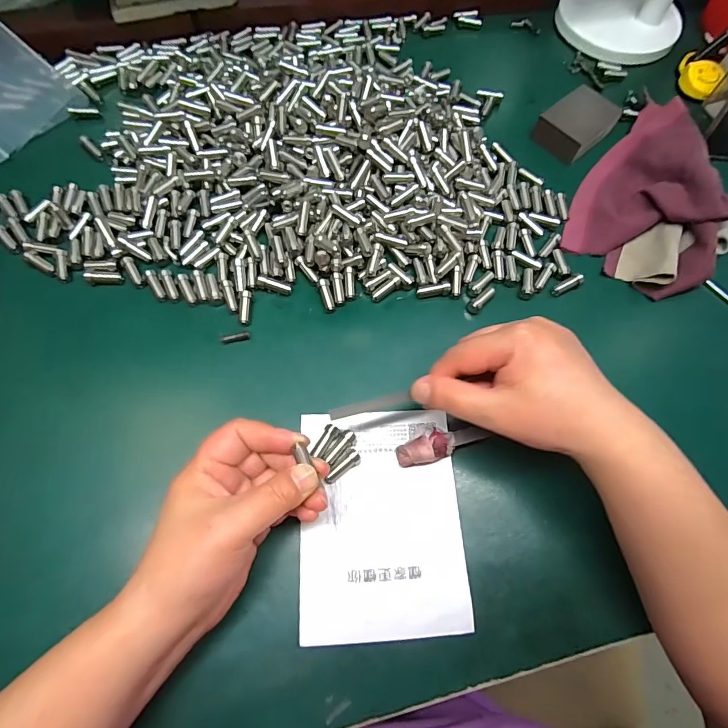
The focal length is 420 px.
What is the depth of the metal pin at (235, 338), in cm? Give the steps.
Endpoints: (220, 341), (251, 335)
Real span ≈ 2.4 cm
Span in pixels = sqrt((251 - 220)^2 + (341 - 335)^2) = 32 px
Distance from the camera = focal length * real span / span in pixels = 420 * 2.4 / 32 = 31.5 cm
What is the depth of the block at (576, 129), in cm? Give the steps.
Endpoints: (544, 149), (606, 98)
Real span ≈ 7.9 cm
Span in pixels = sqrt((606 - 544)^2 + (149 - 98)^2) = 80 px
Distance from the camera = focal length * real span / span in pixels = 420 * 7.9 / 80 = 41.5 cm
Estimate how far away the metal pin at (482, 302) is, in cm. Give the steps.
Endpoints: (494, 287), (468, 313)
Real span ≈ 3.0 cm
Span in pixels = sqrt((494 - 468)^2 + (313 - 287)^2) = 37 px
Distance from the camera = focal length * real span / span in pixels = 420 * 3.0 / 37 = 34.1 cm
